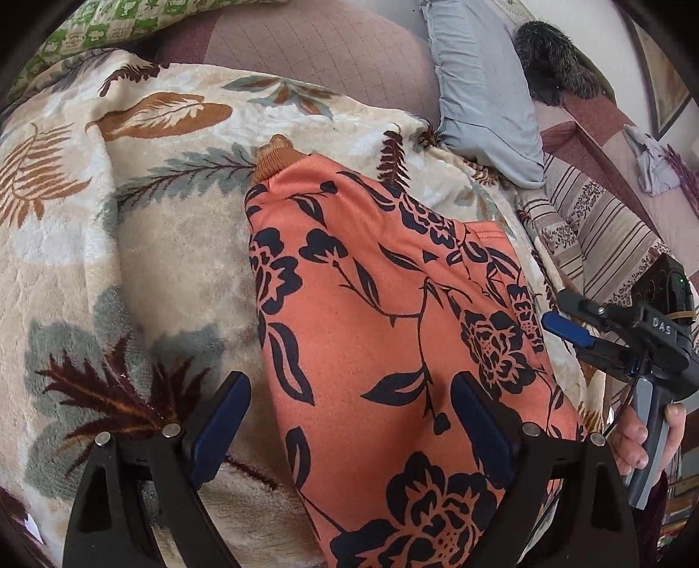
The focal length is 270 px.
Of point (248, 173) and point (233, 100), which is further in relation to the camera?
point (233, 100)

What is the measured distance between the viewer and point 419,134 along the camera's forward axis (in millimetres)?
361

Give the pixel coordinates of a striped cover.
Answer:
[590,219]

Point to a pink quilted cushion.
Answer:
(306, 53)

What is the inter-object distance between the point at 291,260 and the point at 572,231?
74.9 centimetres

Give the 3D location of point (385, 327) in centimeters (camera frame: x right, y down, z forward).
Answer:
(1.6, 1.2, 11.8)

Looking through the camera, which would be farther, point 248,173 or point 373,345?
point 248,173

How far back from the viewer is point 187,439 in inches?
2.60

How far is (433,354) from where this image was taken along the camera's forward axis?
0.124m

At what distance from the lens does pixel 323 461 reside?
0.085m

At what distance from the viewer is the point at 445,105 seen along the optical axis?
1.219ft

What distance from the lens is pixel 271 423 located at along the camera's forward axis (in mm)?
115

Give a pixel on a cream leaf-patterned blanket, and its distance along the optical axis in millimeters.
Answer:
(153, 262), 122 millimeters

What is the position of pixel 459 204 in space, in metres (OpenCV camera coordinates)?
(0.161, -0.139, 0.348)

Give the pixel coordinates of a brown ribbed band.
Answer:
[275, 160]

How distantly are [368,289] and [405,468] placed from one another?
0.267ft

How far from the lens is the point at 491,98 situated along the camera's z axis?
1.074 feet

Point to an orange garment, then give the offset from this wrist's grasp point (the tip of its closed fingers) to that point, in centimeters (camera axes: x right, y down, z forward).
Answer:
(393,350), offset (2.0, -1.4, -1.8)

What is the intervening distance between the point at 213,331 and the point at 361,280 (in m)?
0.079

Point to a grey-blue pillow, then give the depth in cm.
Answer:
(481,88), 31.3 cm

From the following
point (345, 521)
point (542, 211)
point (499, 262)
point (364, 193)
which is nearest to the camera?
point (345, 521)

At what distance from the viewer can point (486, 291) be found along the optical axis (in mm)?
189

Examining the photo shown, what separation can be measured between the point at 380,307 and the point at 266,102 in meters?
0.301
